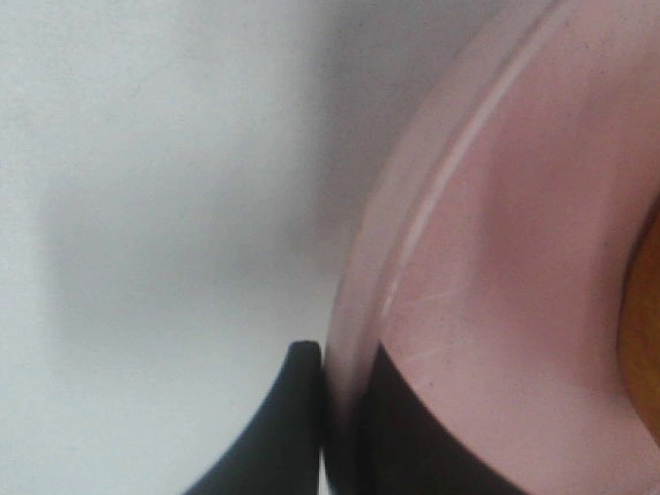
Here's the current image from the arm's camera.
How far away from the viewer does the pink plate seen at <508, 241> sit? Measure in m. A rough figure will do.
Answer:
It's roughly 0.13 m from the lens.
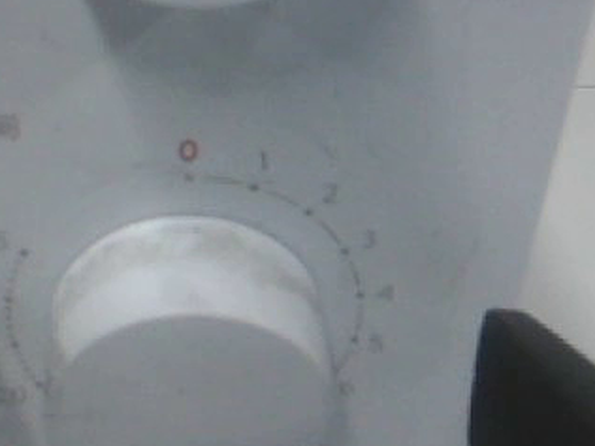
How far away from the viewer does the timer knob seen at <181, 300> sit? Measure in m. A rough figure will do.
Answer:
It's roughly 0.11 m from the lens.
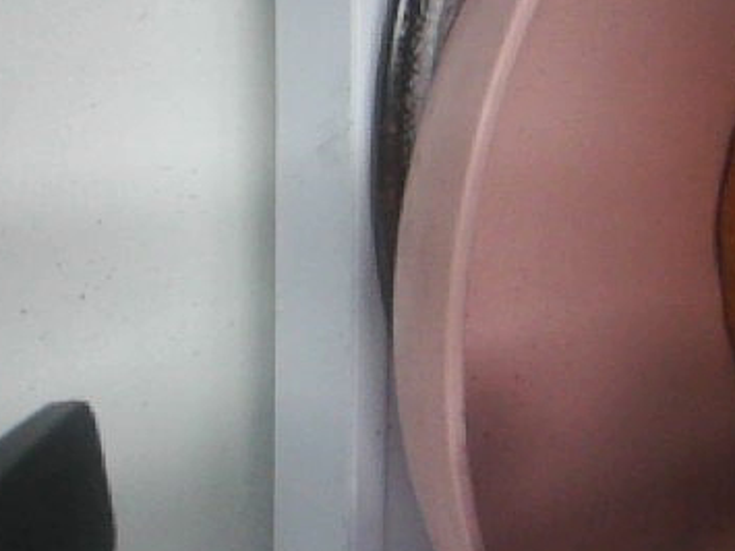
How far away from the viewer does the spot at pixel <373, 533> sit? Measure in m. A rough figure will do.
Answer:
It's roughly 0.19 m from the lens.
